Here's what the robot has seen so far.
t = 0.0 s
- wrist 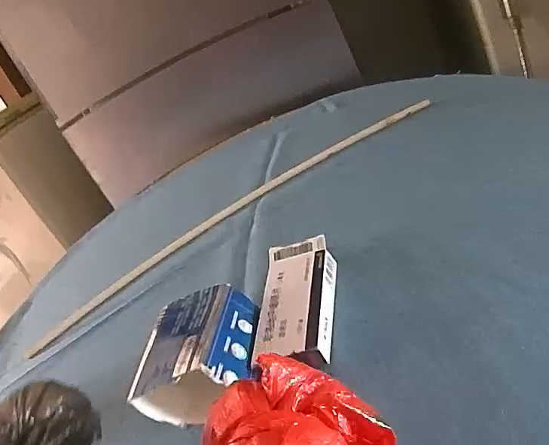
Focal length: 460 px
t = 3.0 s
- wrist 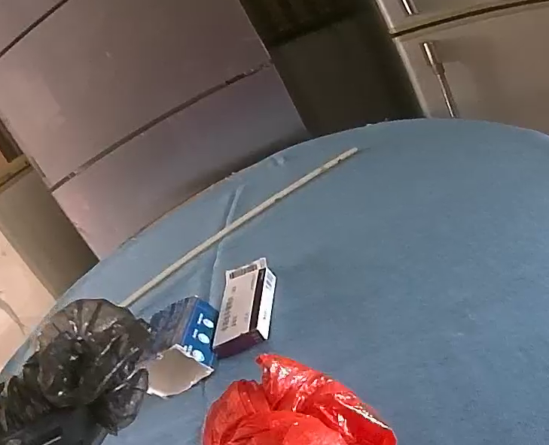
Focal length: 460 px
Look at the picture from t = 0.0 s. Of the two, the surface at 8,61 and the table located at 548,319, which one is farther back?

The surface at 8,61 is more distant.

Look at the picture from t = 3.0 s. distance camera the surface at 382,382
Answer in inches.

10.8 in.

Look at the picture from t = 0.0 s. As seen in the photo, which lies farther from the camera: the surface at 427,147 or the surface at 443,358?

Looks like the surface at 427,147.

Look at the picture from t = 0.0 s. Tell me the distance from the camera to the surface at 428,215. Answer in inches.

Its depth is about 13.5 in.

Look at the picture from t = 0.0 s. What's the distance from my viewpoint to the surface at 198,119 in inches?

Depth: 33.4 in.

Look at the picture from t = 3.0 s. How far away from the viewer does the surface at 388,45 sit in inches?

Estimated at 38.4 in.

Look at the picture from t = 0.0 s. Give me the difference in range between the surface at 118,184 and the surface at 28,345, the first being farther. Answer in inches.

17.1 in, approximately.

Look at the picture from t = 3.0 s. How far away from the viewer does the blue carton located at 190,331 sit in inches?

I'd estimate 14.8 in.

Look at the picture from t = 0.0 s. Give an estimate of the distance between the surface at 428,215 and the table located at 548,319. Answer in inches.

About 5.6 in.

